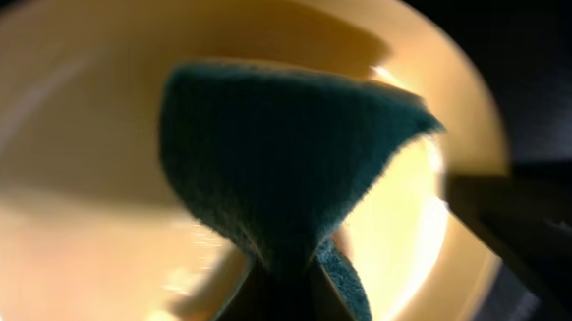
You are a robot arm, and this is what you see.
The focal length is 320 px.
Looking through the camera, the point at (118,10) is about 8.2 centimetres away.
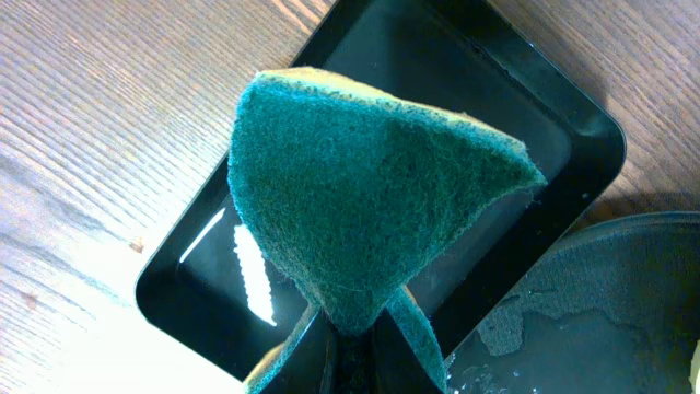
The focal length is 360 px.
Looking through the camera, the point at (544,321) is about 26.9 centimetres away.
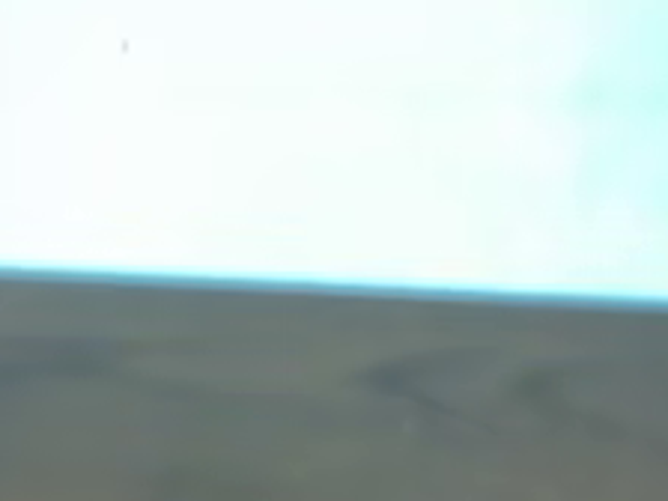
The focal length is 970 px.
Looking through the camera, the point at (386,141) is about 62.0 centimetres away.
